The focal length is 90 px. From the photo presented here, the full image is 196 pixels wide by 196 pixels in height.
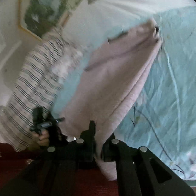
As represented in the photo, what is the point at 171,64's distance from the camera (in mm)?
144

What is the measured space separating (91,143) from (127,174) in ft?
0.152

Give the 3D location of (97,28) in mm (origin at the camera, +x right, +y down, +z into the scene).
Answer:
(-2, -538, 567)

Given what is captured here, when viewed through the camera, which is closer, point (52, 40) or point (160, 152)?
point (160, 152)

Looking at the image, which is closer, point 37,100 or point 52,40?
point 37,100

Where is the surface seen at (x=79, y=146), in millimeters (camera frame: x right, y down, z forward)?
(-16, 44, 75)

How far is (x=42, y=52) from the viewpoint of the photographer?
2.264ft

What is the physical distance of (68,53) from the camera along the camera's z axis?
80.9cm

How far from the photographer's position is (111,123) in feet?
0.331

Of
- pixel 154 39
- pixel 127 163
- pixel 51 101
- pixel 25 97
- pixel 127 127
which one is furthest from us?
pixel 51 101

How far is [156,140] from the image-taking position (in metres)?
0.103

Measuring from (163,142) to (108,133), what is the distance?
0.083 metres

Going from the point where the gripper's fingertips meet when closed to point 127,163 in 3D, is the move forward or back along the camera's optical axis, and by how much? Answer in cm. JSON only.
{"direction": "back", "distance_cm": 7.4}

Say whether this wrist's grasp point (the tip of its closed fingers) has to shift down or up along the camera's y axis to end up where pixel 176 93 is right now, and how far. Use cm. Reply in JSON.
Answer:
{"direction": "up", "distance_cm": 4.7}

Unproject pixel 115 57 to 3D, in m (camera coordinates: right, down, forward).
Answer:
(0.075, -0.176, 0.365)

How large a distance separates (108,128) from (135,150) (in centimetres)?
3.9

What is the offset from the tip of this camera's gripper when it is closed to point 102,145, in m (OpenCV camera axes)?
(0.006, 0.009, -0.045)

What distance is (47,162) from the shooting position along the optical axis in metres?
0.052

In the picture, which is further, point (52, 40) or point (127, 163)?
point (52, 40)

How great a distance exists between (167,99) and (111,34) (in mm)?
620

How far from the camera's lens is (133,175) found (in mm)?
42

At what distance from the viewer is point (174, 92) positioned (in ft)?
0.380

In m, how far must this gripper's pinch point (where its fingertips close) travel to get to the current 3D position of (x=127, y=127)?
0.061

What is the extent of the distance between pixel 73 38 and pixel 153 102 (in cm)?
91.3

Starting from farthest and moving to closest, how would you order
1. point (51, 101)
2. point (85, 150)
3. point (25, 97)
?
point (51, 101), point (25, 97), point (85, 150)

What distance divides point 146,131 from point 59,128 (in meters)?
0.368

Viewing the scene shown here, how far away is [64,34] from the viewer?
74.4cm
